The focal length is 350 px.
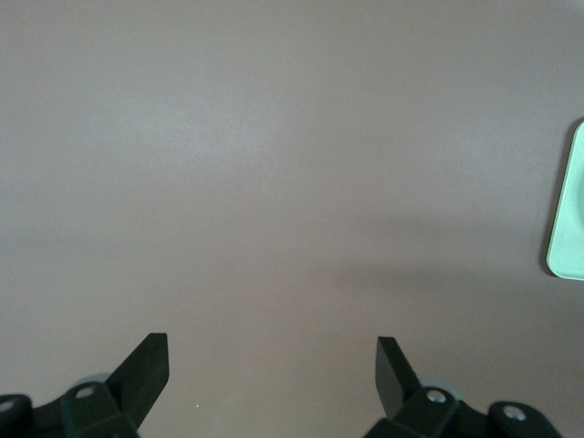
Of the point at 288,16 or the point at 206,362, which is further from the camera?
the point at 206,362

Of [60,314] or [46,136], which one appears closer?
[46,136]

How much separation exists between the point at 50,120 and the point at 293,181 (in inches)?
16.81

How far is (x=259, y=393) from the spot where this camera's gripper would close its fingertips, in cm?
54.9

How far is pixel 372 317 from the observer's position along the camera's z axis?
2.027 feet

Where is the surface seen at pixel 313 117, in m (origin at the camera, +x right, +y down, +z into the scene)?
(0.030, -0.172, 0.577)

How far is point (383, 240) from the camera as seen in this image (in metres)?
0.599

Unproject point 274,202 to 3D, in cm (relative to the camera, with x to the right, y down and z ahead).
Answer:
(-3.5, -3.5, 59.9)

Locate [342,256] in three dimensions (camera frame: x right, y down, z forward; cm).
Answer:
(8.2, 5.8, 60.6)

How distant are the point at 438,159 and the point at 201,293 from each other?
465 mm

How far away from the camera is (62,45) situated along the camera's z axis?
0.579m

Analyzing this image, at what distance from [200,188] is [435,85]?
0.420 meters

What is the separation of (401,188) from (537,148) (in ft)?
0.745

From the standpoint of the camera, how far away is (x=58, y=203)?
617mm

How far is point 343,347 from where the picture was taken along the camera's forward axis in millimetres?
628

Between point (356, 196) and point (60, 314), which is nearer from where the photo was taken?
point (356, 196)

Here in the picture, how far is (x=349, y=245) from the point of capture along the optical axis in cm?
60.2

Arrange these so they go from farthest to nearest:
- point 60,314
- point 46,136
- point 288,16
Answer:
1. point 60,314
2. point 46,136
3. point 288,16

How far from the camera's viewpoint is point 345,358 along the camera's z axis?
631mm

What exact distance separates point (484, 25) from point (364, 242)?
1.271 feet

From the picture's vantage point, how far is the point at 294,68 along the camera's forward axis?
1.862 ft

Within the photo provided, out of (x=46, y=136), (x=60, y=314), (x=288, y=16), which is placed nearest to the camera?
(x=288, y=16)

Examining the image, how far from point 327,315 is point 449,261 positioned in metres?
0.229

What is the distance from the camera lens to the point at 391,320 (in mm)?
617

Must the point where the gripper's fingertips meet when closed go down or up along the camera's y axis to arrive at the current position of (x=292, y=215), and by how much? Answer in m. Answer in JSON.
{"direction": "up", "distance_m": 0.074}

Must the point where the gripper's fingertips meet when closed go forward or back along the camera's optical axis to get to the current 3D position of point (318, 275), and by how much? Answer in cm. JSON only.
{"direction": "forward", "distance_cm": 44.8}

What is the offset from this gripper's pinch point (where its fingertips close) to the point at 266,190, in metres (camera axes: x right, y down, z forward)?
(-0.037, -0.117, 0.432)
